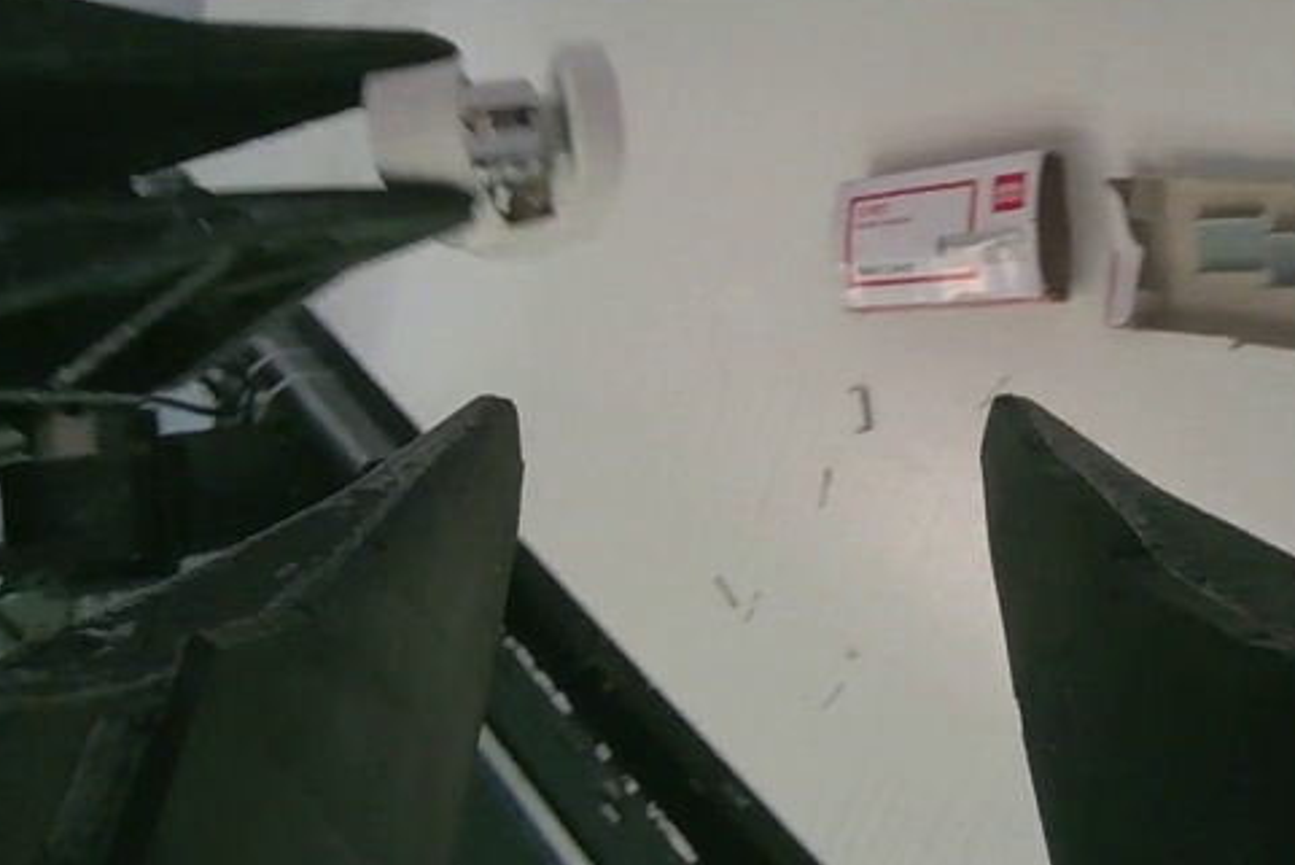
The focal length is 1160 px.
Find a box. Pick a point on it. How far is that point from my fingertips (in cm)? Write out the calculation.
Where the fingertips would meet: at (749, 418), depth ~ 14.9 cm
Box: at (949, 230), depth ~ 30.7 cm
Ahead = object depth - fingertip depth = 30.7 - 14.9 = 15.8 cm
Right of the fingertips ~ 5.1 cm
Down from the fingertips ~ -3.1 cm
Total distance = sqrt(ahead**2 + right**2 + down**2) = sqrt(15.8**2 + 5.1**2 + (-3.1)**2) = 16.9 cm
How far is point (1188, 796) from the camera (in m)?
0.078
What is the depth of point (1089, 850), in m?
0.101
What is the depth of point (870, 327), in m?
0.347
